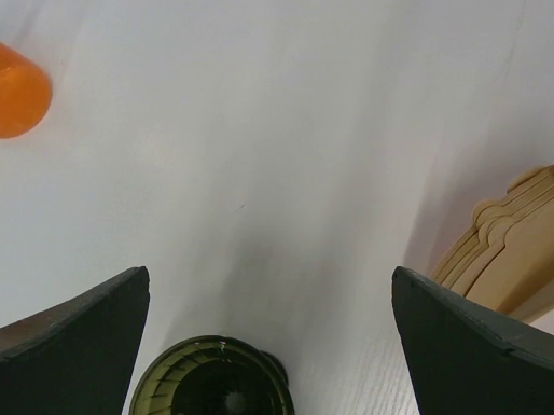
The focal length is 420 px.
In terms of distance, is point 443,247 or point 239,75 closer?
point 443,247

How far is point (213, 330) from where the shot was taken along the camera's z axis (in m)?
0.344

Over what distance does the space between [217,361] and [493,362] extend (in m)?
0.236

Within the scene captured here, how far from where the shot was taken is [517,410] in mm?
72

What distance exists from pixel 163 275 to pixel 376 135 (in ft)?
0.736

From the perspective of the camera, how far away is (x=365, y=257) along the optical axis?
34.7 centimetres

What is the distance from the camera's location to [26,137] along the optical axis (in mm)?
422

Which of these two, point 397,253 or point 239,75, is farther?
point 239,75

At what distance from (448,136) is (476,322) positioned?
0.310m

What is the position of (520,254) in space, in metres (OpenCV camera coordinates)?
(0.154, 0.030, 0.266)

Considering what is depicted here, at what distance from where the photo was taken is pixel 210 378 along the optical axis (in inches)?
11.98

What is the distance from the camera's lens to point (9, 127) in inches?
16.20

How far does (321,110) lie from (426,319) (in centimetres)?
30.1

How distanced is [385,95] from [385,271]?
0.526 feet

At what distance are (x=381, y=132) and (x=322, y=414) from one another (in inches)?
9.48

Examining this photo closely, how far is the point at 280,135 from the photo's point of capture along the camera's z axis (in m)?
0.389

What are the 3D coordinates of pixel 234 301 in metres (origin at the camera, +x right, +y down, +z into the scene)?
(-0.036, 0.078, 0.349)

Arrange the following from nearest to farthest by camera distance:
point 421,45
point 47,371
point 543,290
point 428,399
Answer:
point 47,371 < point 428,399 < point 543,290 < point 421,45

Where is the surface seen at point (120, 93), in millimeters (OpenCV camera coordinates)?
(-157, -114, 424)

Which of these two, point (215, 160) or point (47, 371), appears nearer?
point (47, 371)

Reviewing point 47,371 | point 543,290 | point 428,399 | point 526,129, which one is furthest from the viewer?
point 526,129

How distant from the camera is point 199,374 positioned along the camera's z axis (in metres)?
0.293

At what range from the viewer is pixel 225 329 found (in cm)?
34.3
